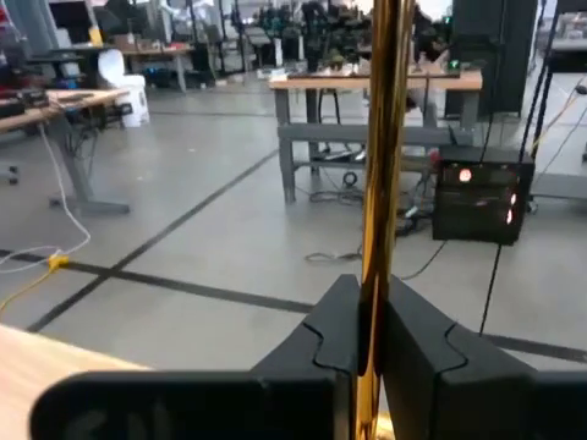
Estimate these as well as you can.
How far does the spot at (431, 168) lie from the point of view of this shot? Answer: Maybe 2.35 metres.
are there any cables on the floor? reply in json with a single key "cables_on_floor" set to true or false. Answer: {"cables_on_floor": true}
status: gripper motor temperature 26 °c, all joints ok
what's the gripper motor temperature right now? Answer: the gripper motor is at 26 °c.
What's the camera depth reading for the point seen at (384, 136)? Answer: Close to 0.07 metres.
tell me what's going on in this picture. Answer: a dark gripper is holding a shiny gold strip or rod upright in front of the camera. behind it is a workshop-like room with a grey floor, dark lines across it, and workbenches with wooden tops. there are cables lying around and lots of equipment in the back.
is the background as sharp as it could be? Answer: no, the background looks a bit soft and blurry.
